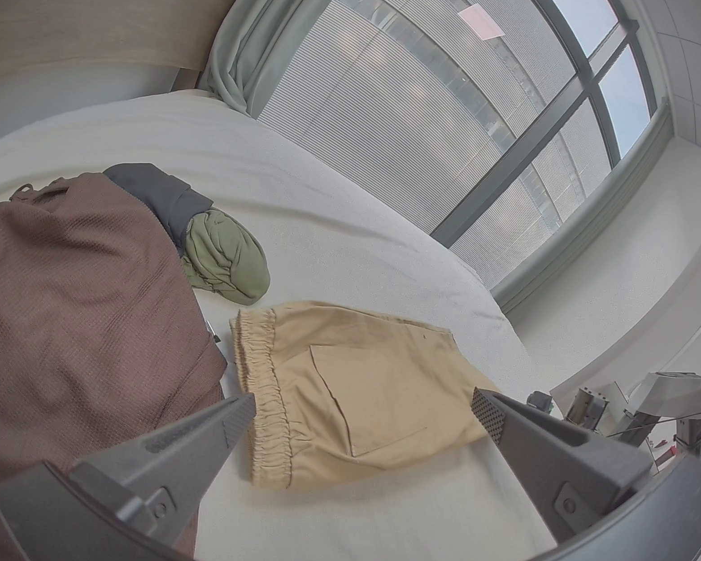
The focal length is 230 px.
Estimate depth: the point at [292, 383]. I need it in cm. 18.2
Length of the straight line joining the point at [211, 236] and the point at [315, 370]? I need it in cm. 18.5
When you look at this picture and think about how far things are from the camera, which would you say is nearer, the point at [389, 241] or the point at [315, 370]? point at [315, 370]
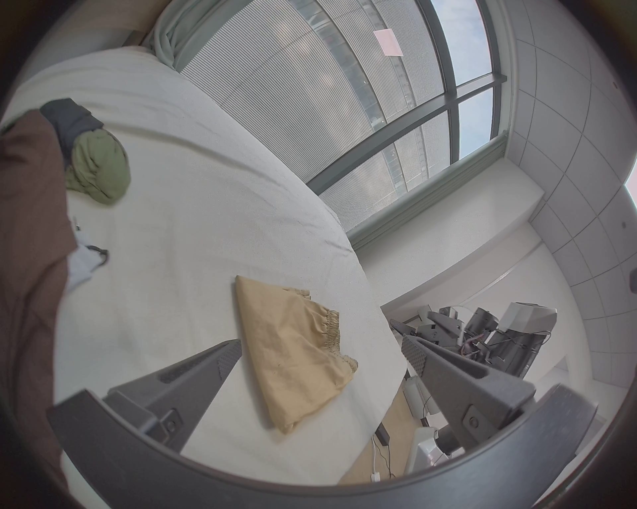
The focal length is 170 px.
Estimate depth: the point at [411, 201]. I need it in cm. 172.6
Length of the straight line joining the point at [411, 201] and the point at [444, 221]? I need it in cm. 50.8
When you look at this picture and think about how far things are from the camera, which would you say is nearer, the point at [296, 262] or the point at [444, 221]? point at [296, 262]
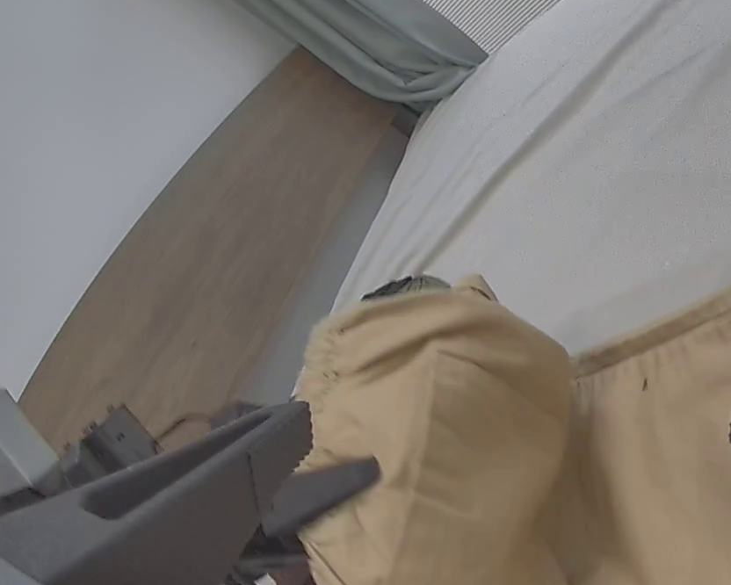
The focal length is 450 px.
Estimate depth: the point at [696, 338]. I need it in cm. 25.6
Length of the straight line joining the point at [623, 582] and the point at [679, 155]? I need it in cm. 35.2
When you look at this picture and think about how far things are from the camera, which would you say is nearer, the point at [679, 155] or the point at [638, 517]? point at [638, 517]
